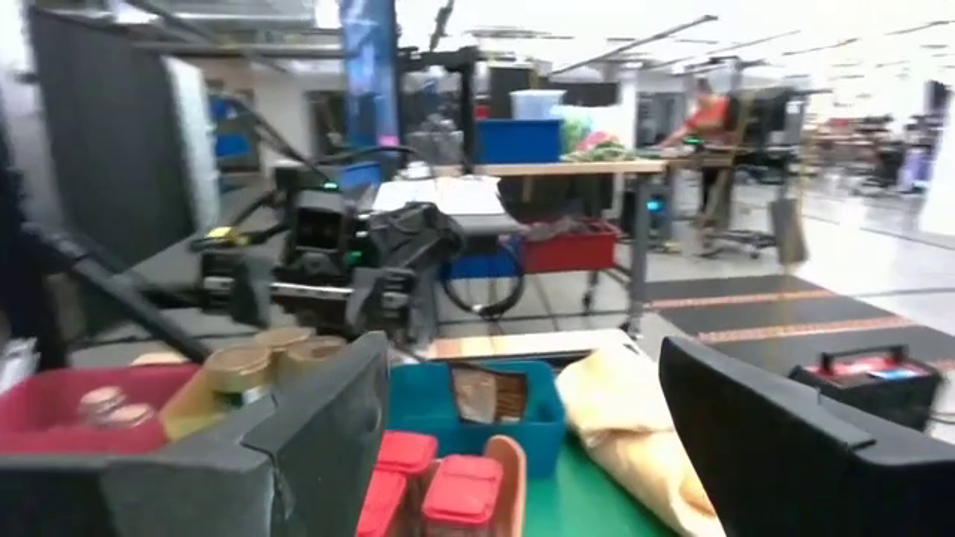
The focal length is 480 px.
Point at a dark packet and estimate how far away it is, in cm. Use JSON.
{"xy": [488, 390], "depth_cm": 47.7}
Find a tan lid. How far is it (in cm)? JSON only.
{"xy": [236, 364], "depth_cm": 46.8}
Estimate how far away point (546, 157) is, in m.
2.367
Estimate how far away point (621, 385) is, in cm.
52.4
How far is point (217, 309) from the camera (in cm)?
41.9
